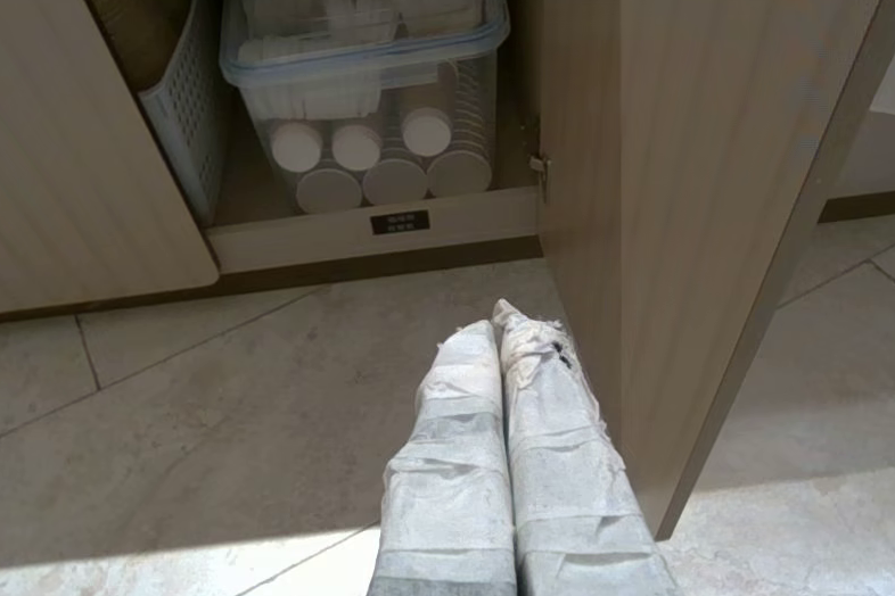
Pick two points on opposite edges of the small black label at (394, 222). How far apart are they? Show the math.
True span ≈ 7.1 cm
Opposite edges: (371, 226), (430, 218)
Apparent span = √((430 - 371)² + (226 - 218)²) = 60 px
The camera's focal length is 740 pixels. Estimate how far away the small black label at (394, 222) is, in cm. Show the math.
Depth = focal length · true span / apparent span = 740 · 7.1 / 60 = 87.6 cm
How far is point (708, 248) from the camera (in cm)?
41.5
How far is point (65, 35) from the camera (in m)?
0.64
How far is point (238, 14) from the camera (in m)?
0.81
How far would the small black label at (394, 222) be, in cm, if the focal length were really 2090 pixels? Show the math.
Depth = focal length · true span / apparent span = 2090 · 7.1 / 60 = 247.3 cm
